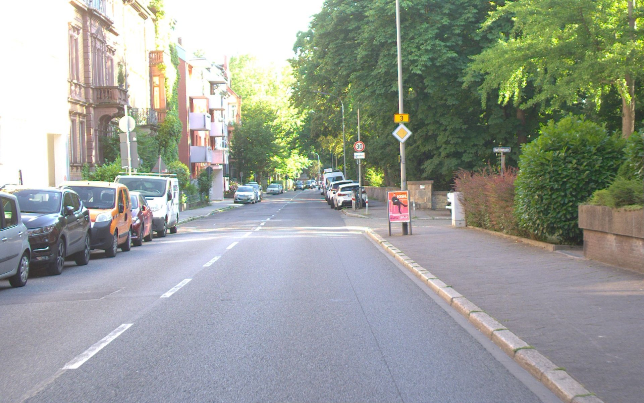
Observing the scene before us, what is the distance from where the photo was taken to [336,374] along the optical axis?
9.23m

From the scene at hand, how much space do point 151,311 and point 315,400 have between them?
5.96 meters

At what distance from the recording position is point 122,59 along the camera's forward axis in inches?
2388

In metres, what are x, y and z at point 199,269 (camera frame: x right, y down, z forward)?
(-2.15, 1.27, 20.53)

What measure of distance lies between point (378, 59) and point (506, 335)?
48221mm

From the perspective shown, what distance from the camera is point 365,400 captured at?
321 inches

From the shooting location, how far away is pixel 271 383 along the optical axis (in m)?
8.84

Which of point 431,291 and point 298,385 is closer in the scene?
point 298,385

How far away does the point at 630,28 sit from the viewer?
41.6 m

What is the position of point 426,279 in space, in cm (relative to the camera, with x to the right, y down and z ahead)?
(175, 135, 1891)

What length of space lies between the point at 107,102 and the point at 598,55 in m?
24.1

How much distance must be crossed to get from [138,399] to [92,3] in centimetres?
4503

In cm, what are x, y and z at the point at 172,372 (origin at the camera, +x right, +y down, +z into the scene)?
(-119, 140, 924)

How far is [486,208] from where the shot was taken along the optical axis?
3220cm

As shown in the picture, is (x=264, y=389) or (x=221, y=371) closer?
(x=264, y=389)

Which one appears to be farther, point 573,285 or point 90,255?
point 90,255

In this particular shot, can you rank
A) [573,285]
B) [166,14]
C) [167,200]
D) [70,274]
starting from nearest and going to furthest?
1. [573,285]
2. [70,274]
3. [167,200]
4. [166,14]

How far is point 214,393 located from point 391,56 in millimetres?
47555

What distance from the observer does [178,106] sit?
7587 cm

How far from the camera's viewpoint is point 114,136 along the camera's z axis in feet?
181

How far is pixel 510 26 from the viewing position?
54.5m

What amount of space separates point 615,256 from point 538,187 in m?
4.70

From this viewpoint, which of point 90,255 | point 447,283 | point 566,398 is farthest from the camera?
point 90,255
